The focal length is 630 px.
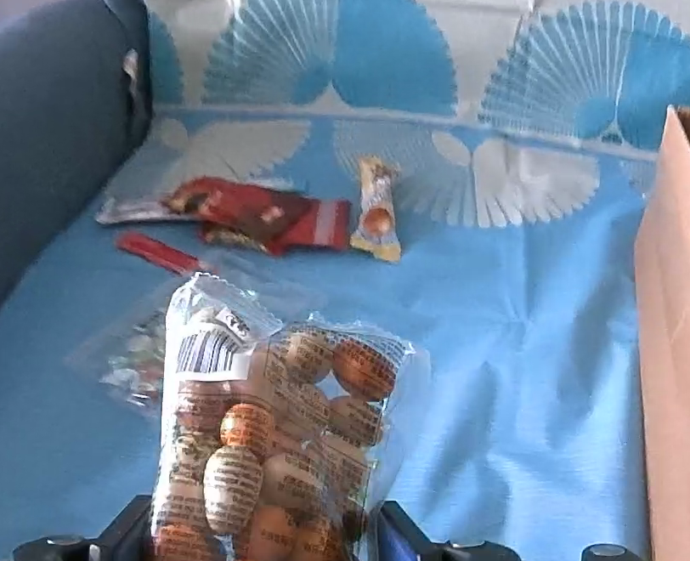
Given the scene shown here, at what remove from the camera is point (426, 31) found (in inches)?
24.83

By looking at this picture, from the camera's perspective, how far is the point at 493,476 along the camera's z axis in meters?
0.346

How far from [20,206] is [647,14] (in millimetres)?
644

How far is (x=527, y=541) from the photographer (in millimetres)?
309

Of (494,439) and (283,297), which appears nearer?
(494,439)

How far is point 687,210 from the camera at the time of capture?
0.364 m

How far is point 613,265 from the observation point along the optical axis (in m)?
0.492

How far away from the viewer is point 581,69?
0.612 metres

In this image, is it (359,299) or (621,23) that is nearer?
(359,299)

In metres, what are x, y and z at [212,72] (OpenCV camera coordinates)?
(-0.144, -0.240, 0.688)

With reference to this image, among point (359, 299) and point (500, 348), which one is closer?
point (500, 348)

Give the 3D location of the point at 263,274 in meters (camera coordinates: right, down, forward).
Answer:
(-0.063, -0.005, 0.497)

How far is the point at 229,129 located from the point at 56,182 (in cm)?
20.7

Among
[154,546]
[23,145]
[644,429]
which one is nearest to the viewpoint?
[154,546]

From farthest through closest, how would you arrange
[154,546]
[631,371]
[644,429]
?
1. [631,371]
2. [644,429]
3. [154,546]

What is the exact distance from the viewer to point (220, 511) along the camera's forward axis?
4.55 inches

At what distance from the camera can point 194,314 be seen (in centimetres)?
15.2

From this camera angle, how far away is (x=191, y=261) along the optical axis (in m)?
0.508

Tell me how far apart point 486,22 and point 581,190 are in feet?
0.651

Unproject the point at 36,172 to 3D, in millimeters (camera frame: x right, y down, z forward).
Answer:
(-281, -107, 535)

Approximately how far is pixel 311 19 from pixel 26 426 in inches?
19.64

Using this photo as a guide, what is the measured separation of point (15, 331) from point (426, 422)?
320 mm
